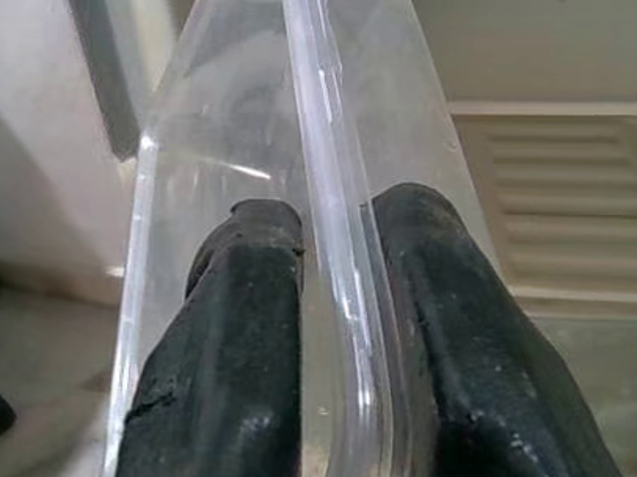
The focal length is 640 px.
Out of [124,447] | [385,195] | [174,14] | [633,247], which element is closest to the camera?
[124,447]

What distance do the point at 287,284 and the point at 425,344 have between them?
0.051ft

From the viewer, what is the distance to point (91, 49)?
0.288 metres

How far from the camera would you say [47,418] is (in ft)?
3.263

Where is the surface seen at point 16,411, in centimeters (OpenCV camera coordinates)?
(-47.2, 26.9, 100.4)

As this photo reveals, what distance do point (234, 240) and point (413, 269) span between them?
21 millimetres

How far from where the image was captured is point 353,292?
7.7cm

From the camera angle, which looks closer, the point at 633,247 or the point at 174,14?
the point at 174,14

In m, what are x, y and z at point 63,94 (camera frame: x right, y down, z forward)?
(-0.368, -0.207, 0.893)

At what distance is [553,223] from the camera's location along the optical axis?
54.3 centimetres

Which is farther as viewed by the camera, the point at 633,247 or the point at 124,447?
the point at 633,247

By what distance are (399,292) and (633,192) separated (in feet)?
1.839

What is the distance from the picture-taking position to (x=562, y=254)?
51.9 cm

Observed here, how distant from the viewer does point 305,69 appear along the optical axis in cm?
9.7

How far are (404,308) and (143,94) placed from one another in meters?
0.264

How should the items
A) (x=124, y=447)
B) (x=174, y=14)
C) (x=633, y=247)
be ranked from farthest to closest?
(x=633, y=247)
(x=174, y=14)
(x=124, y=447)

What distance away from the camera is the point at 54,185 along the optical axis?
101.1 cm

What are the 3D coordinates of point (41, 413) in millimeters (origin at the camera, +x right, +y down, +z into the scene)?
(-430, 270, 999)

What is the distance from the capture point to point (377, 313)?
0.076 metres

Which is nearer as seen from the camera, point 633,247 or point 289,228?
point 289,228

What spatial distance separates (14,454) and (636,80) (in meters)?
0.951

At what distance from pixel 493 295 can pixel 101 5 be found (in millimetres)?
261

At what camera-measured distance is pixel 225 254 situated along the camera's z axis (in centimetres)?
7.3
